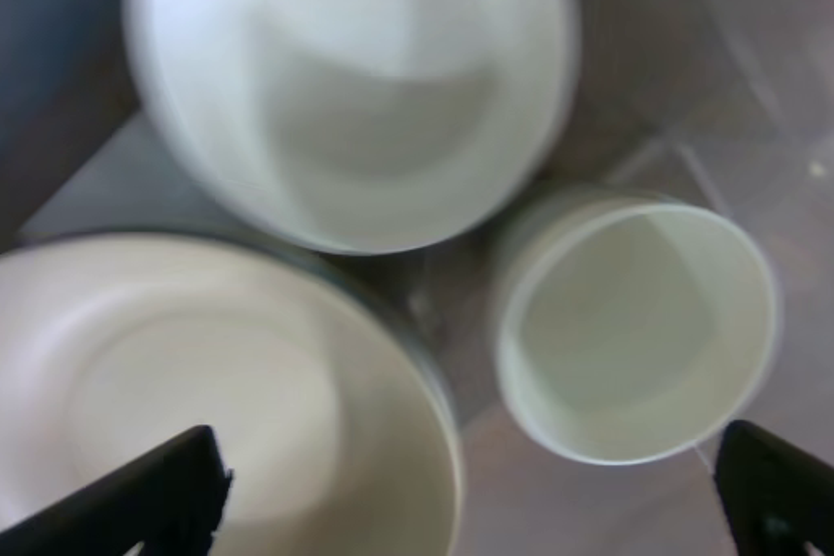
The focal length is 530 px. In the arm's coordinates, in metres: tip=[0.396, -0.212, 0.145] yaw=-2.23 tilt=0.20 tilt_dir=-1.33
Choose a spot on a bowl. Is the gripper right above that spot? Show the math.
Bowl: pixel (353, 104)
Spot straight below the gripper: (432, 241)
Gap right in the picture ≈ -0.029 m
Gap up in the picture ≈ 0.060 m
Picture right, in the arm's axes = (cos(yaw), sin(yaw)) = (cos(-2.23), sin(-2.23)) = (-0.612, -0.790)
Picture up, in the arm's axes = (-sin(yaw), cos(yaw)) = (0.790, -0.612)
Move = gap right × picture right + gap up × picture up = -0.029 × (-0.612, -0.790) + 0.060 × (0.790, -0.612) = (0.065, -0.014) m
New position = tip + move = (0.396, -0.212) + (0.065, -0.014) = (0.461, -0.226) m
Length of the move = √(0.065² + (-0.014)²) = 0.066 m
Lined up (within 0.02 m)? 0.066 ≥ 0.02, so no
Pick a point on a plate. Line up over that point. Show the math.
Plate: pixel (169, 396)
Spot straight below the gripper: (432, 241)
Gap right in the picture ≈ -0.111 m
Gap up in the picture ≈ -0.056 m
Picture right, in the arm's axes = (cos(yaw), sin(yaw)) = (cos(-2.23), sin(-2.23)) = (-0.612, -0.790)
Picture up, in the arm's axes = (-sin(yaw), cos(yaw)) = (0.790, -0.612)
Move = gap right × picture right + gap up × picture up = -0.111 × (-0.612, -0.790) + (-0.056) × (0.790, -0.612) = (0.024, 0.122) m
New position = tip + move = (0.396, -0.212) + (0.024, 0.122) = (0.420, -0.090) m
Length of the move = √(0.024² + 0.122²) = 0.124 m
Lined up to begin with (within 0.02 m)? 0.124 ≥ 0.02, so no
